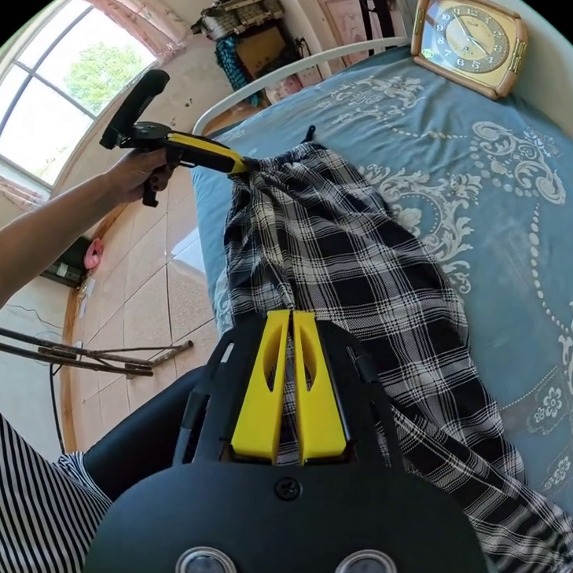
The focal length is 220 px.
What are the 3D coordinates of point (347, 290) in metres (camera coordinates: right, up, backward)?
(0.083, -0.004, -0.299)

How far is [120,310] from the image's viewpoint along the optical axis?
1.70 metres

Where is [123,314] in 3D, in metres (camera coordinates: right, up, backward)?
(-1.454, -0.198, -1.662)

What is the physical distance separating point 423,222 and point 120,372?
1451 millimetres

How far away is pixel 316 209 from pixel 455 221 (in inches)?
9.12

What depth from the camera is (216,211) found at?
506 millimetres

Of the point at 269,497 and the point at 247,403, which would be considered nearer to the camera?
the point at 269,497

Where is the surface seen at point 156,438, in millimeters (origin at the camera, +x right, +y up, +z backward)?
(-214, -235, -265)

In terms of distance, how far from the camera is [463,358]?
214mm

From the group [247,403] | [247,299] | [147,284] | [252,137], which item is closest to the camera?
[247,403]

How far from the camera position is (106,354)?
0.94 metres

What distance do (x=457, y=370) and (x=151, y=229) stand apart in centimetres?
240.7

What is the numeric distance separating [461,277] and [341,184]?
0.25 meters

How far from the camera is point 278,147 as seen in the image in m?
0.53

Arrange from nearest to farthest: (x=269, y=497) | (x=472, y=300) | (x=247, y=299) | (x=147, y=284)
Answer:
(x=269, y=497) → (x=472, y=300) → (x=247, y=299) → (x=147, y=284)

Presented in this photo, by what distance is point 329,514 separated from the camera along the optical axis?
32 millimetres

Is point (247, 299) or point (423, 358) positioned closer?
point (423, 358)

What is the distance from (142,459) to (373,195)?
1.942 ft

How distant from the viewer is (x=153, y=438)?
0.27 m

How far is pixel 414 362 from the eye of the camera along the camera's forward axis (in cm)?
23.2

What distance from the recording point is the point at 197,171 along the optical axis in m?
0.65

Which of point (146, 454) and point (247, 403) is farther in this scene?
point (146, 454)

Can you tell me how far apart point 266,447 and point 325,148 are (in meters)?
0.51
